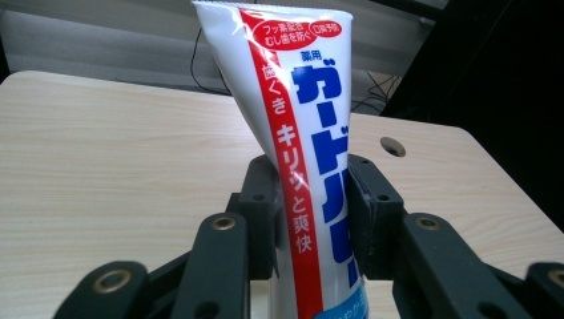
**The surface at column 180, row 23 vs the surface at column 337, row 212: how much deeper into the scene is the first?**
121.4 cm

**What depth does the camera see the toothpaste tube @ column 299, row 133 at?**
8.5 cm

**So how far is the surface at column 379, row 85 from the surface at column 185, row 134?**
212.9 cm

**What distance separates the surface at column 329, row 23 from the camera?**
9.0 cm

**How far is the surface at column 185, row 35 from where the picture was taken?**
135.0 cm

